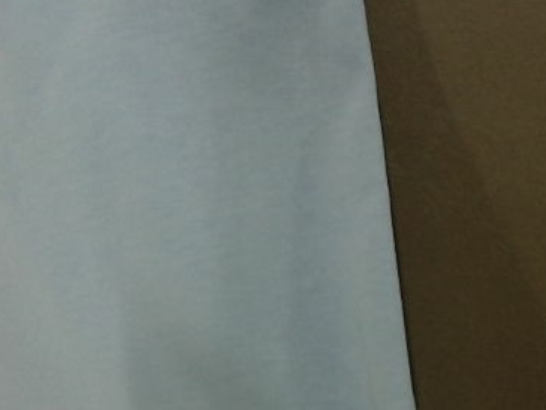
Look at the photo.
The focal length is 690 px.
Operator: Is the surface at (495, 355) more in the foreground than the surface at (211, 401)?
Robot: yes
Operator: Distance, the surface at (240, 222) to the surface at (495, 355)?
Robot: approx. 0.072 metres
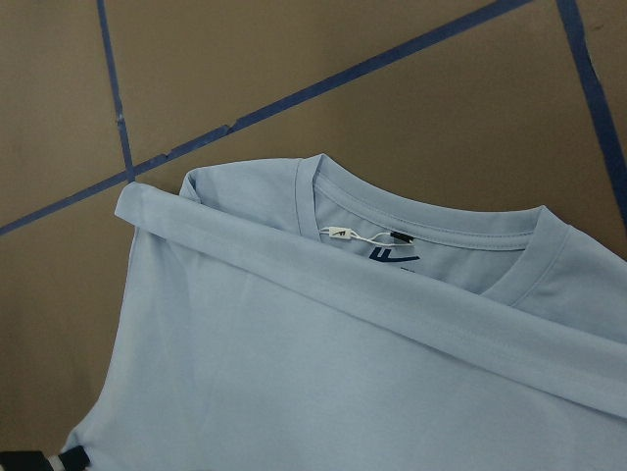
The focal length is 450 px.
Operator: Is the surface at (555, 381) more in the foreground than the surface at (165, 282)?
Robot: yes
Operator: Distance, the surface at (555, 381) to the surface at (165, 282)?
Robot: approx. 0.318 metres
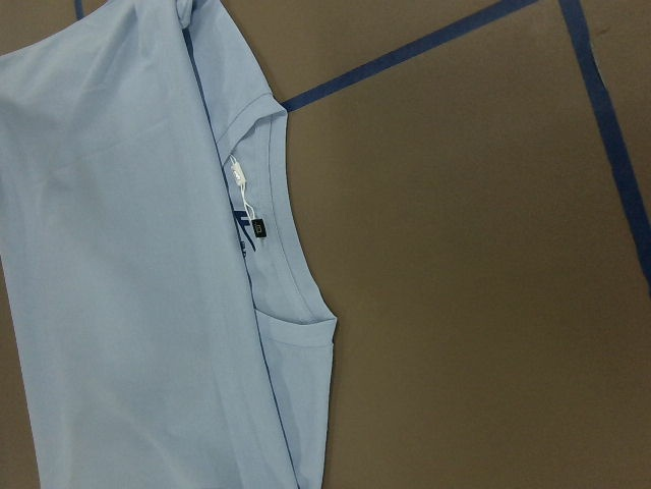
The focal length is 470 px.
Operator: Is the surface at (149, 257) more in the foreground than the surface at (287, 420)?
Robot: no
Operator: Distance, the surface at (599, 375) to the surface at (232, 275)?
Robot: approx. 0.254 metres
